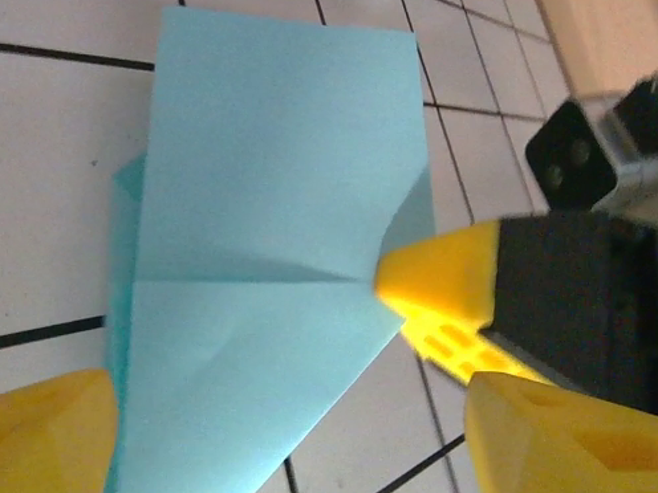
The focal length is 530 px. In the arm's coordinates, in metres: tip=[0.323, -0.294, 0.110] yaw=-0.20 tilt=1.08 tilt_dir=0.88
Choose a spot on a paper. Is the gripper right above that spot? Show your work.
Paper: pixel (259, 218)
Going straight down, the gripper lands at: (77, 416)
Error right in the image ≈ 0.031 m
Error up in the image ≈ 0.059 m
Image right, in the arm's axes = (cos(yaw), sin(yaw)) = (cos(-0.20), sin(-0.20)) = (0.980, -0.199)
Image up, in the arm's axes = (-sin(yaw), cos(yaw)) = (0.199, 0.980)
Move = error right × image right + error up × image up = 0.031 × (0.980, -0.199) + 0.059 × (0.199, 0.980) = (0.042, 0.052) m
Target = tip + move = (0.323, -0.294) + (0.042, 0.052) = (0.365, -0.242) m
Length of the move = √(0.042² + 0.052²) = 0.067 m
Lined up (within 0.02 m)? 0.067 ≥ 0.02, so no
